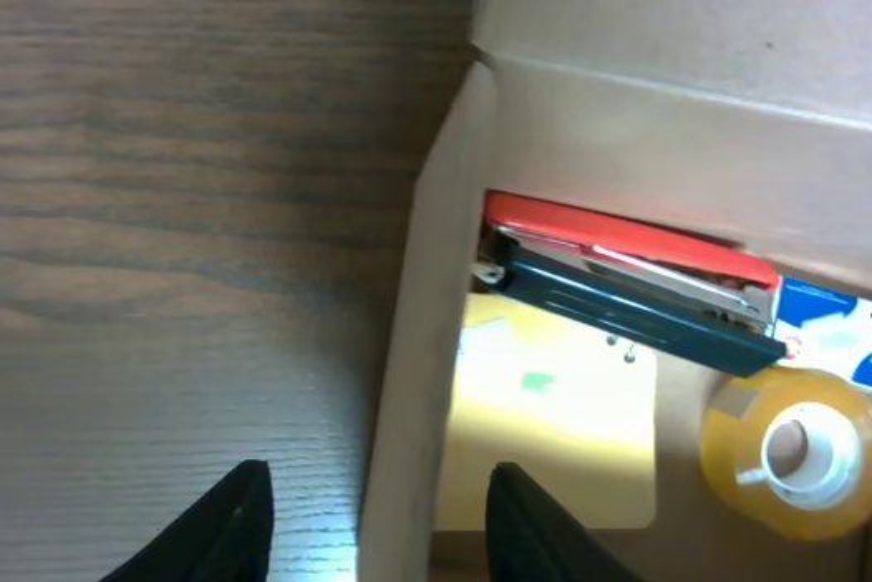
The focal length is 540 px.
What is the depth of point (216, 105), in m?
0.19
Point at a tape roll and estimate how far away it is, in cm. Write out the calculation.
Location: (814, 499)
Edge pixels: (787, 536), (805, 371)
Apparent size = sqrt((805 - 787)^2 + (536 - 371)^2) = 166 px
Physical size: about 5.6 cm
Depth = focal length * physical size / apparent size = 540 * 5.6 / 166 = 18.2 cm
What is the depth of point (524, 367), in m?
0.18
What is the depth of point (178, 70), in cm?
18.9
